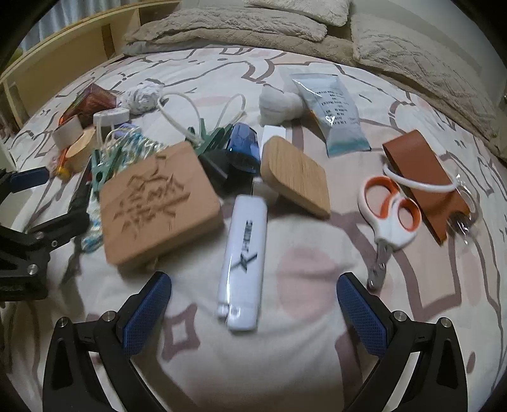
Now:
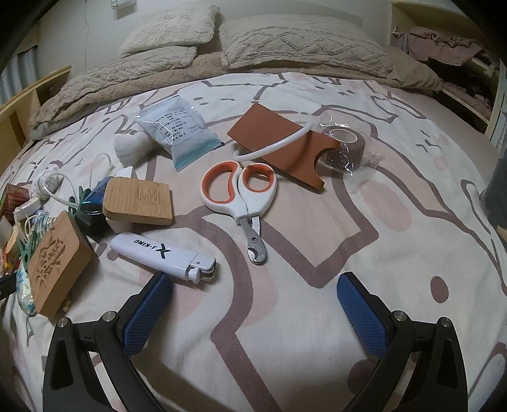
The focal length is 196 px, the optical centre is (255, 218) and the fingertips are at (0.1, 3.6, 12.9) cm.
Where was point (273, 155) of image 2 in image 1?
[421, 193]
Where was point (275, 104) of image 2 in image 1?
[409, 128]
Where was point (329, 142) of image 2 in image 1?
[463, 207]
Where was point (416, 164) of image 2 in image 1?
[495, 250]
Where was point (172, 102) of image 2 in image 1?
[331, 80]
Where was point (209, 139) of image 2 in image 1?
[362, 139]
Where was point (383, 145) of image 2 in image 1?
[481, 220]
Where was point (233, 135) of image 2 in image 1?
[390, 150]
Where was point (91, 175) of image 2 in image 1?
[224, 112]
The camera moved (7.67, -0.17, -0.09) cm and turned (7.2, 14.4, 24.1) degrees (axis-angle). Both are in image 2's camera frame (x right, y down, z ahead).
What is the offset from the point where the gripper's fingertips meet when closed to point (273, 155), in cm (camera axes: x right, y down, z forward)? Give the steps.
Same point in image 1: (421, 193)
Lens distortion: too large to triangulate
Estimated depth ≈ 16.2 cm
Right of the camera ≈ 1.5 cm
Down from the camera ≈ -5.4 cm
Offset = (right, down, depth) - fingertips = (1.5, -5.4, 16.2) - (0.1, 3.6, 12.9) = (1.4, -9.0, 3.3) cm
Between the fingers? no
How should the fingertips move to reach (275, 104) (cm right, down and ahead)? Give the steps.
Same point in image 1: (409, 128)
Lens distortion: too large to triangulate
Estimated depth ≈ 27.9 cm
Right of the camera ≈ 3.3 cm
Down from the camera ≈ -18.6 cm
Offset = (right, down, depth) - fingertips = (3.3, -18.6, 27.9) - (0.1, 3.6, 12.9) = (3.2, -22.2, 15.0) cm
Between the fingers? no
